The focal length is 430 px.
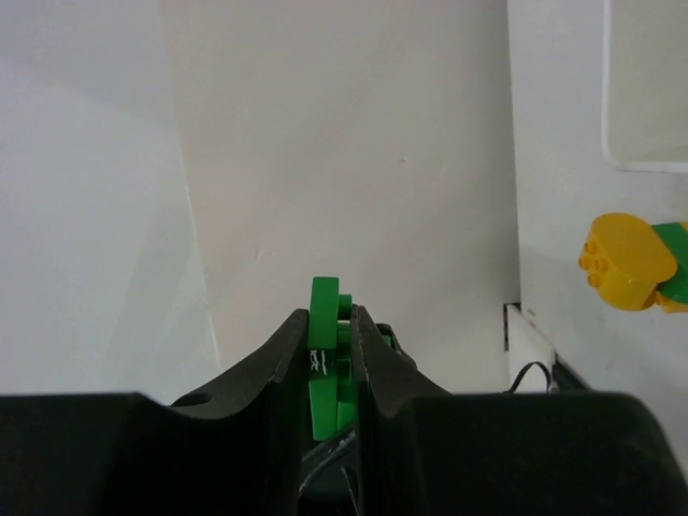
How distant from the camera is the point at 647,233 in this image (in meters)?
0.28

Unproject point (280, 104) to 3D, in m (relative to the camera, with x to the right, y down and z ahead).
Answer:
(-0.111, -0.263, 0.712)

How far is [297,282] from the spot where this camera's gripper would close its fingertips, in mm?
633

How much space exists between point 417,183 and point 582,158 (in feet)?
1.05

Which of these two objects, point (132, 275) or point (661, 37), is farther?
point (132, 275)

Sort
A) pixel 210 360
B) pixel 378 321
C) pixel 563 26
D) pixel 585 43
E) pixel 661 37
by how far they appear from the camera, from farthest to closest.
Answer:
pixel 210 360, pixel 378 321, pixel 563 26, pixel 585 43, pixel 661 37

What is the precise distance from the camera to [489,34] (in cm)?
68.0

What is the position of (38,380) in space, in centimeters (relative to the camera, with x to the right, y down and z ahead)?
(-63.5, 24.5, 86.5)

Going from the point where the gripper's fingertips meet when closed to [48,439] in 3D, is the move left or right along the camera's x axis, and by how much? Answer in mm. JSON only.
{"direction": "left", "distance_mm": 17}

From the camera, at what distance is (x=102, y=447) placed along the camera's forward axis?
0.103 ft

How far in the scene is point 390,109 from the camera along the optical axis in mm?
709

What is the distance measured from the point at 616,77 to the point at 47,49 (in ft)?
2.82

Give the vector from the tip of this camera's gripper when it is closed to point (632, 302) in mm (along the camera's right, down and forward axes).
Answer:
(189, 7, 120)

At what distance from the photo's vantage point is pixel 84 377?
86.2 cm

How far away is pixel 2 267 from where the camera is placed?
80.9 cm

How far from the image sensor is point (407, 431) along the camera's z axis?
0.107 feet

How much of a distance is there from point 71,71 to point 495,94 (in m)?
0.72

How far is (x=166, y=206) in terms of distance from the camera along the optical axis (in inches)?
30.60

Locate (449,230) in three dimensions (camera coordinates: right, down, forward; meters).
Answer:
(0.183, -0.054, 0.750)

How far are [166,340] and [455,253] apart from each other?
1.915 feet

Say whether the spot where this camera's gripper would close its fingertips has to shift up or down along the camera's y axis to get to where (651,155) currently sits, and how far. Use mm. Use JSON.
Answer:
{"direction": "up", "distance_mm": 72}

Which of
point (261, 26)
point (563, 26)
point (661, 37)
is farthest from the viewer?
point (261, 26)

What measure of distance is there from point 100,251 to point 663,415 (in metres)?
0.87

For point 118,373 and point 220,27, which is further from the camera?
point 118,373

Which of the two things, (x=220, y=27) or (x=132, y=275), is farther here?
(x=132, y=275)

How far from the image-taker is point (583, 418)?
0.03 m
